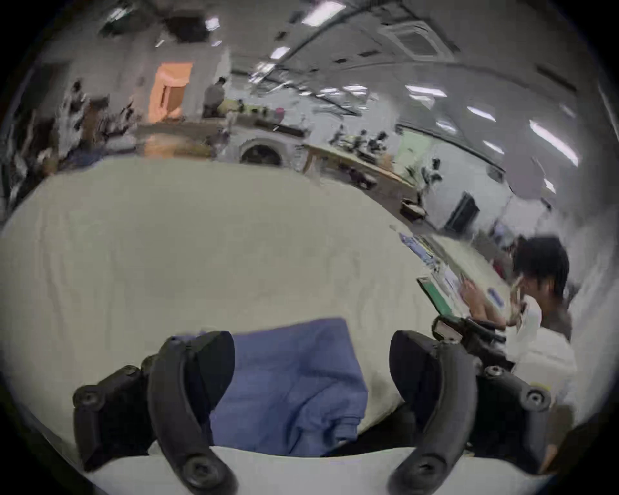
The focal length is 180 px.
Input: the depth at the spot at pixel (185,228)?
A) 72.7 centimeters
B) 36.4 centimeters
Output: B
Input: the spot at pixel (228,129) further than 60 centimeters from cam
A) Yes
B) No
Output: A
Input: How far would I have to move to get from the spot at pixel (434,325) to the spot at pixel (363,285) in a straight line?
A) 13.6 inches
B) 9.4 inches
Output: B
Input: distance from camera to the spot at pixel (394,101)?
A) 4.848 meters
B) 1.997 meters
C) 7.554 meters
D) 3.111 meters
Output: A
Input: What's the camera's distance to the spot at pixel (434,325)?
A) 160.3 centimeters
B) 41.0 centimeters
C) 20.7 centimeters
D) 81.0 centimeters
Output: C
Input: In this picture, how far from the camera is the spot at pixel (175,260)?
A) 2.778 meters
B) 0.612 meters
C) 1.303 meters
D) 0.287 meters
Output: D
